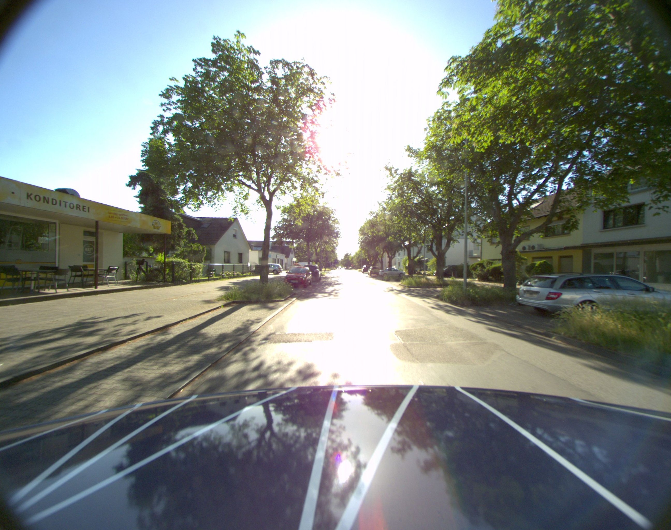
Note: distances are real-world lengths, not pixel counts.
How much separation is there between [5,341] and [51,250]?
8.04 m

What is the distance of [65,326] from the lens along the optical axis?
5.43 metres

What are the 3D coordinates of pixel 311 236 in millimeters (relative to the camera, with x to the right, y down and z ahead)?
(-3266, -4073, 30520)

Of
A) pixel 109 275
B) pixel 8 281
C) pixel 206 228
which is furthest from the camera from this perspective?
pixel 206 228

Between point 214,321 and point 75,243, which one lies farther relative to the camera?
point 75,243

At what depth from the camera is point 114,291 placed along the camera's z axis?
9528mm

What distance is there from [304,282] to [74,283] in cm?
1119

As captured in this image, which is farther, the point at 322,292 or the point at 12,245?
the point at 322,292

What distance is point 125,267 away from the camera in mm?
13069

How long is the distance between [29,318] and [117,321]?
205 centimetres

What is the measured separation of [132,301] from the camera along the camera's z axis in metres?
8.59

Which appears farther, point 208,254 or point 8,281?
point 208,254

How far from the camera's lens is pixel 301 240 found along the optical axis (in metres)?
32.2

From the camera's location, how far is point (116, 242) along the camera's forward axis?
41.3 ft

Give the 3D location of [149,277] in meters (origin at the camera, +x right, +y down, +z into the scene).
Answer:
(-9.75, 0.50, 12.25)

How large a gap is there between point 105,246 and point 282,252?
4553 cm

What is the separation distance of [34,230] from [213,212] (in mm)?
7023

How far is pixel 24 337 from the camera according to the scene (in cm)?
467

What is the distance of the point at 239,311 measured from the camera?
326 inches

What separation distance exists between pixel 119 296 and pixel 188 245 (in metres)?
11.9

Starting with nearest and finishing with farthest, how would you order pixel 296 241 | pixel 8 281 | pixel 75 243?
pixel 8 281, pixel 75 243, pixel 296 241

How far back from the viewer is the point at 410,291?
51.5 ft

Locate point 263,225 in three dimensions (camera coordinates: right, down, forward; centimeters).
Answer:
(-352, -202, 1134)
